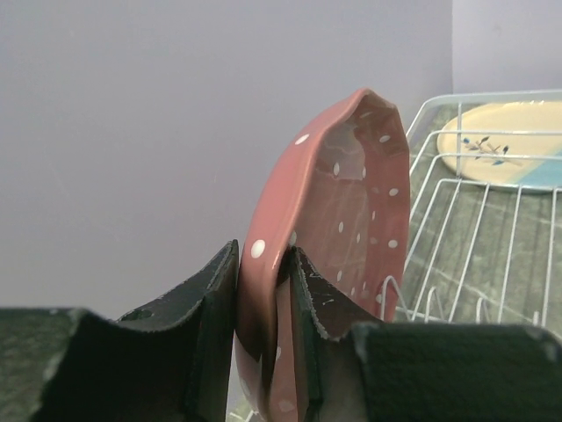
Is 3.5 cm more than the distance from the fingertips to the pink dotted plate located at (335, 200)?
No
